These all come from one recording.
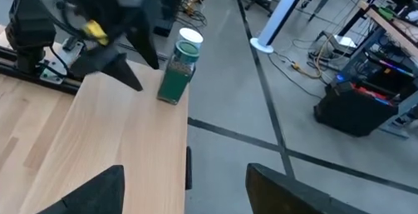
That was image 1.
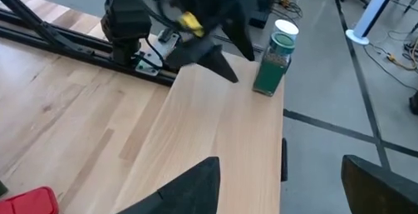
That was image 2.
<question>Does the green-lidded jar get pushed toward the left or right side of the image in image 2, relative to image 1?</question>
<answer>Right</answer>
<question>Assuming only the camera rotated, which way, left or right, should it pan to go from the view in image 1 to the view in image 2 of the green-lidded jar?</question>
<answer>Left</answer>
